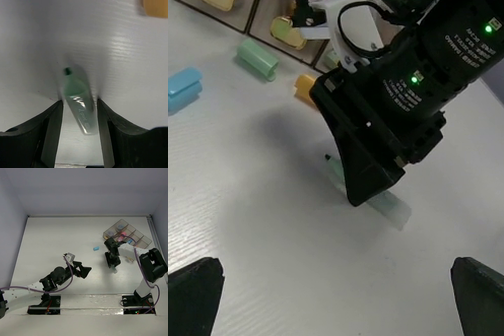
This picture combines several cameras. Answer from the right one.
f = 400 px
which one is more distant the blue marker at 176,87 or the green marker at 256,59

green marker

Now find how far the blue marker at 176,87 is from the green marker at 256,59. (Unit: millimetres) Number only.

97

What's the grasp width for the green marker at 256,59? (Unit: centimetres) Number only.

2.4

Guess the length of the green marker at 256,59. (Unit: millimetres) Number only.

41

